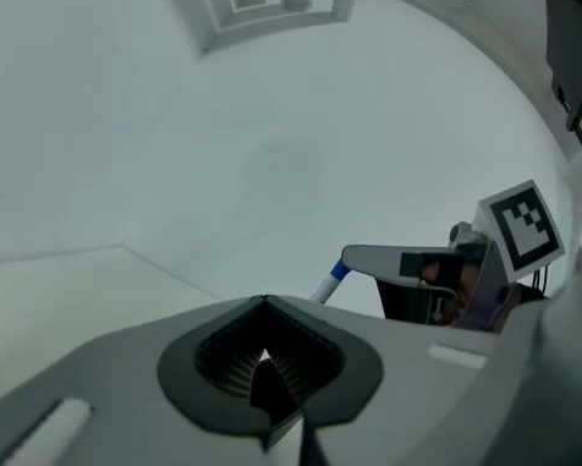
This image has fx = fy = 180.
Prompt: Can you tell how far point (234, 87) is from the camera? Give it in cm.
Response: I'd say 51.4 cm.

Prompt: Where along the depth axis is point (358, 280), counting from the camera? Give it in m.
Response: Roughly 0.585 m.

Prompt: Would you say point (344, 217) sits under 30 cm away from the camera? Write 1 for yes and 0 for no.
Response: 0

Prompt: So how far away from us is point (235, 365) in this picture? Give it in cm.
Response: The depth is 8.3 cm.

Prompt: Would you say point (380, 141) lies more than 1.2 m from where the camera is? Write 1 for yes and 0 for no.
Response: 0

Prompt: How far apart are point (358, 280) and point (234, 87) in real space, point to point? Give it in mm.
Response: Somewhere around 789 mm.

